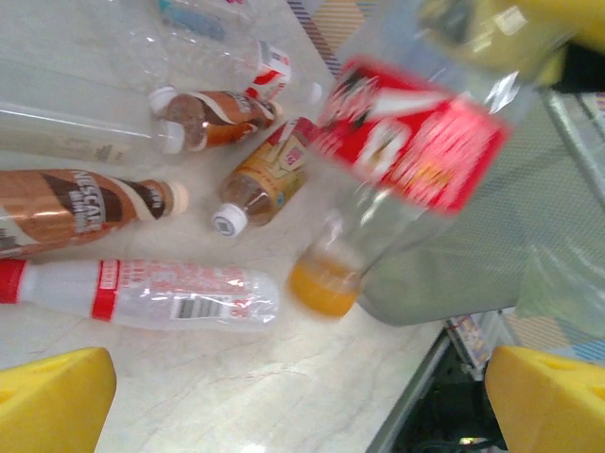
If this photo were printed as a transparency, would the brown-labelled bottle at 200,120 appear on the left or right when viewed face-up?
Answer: left
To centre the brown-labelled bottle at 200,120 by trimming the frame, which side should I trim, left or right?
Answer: right
